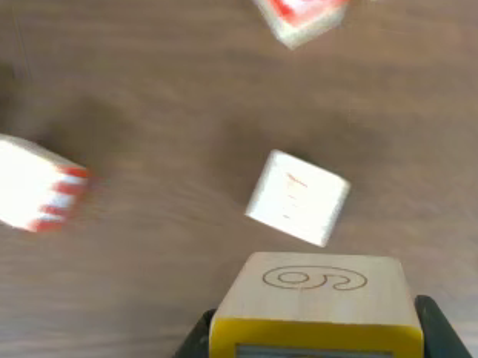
0.8 in of clearance, enough for the plain block? Reply YES or NO. -> NO
